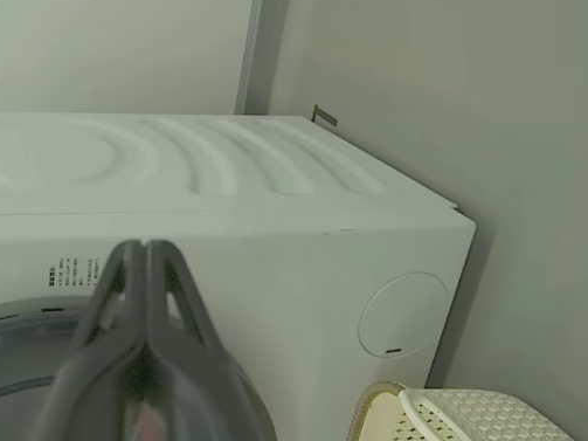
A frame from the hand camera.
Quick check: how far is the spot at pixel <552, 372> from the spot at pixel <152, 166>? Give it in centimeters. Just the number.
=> 41.2
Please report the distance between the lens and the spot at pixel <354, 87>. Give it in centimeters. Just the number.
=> 84.2
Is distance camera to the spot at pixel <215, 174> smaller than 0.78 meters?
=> yes
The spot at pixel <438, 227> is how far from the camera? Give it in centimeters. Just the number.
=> 58.8
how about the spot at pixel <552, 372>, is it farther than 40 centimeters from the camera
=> yes
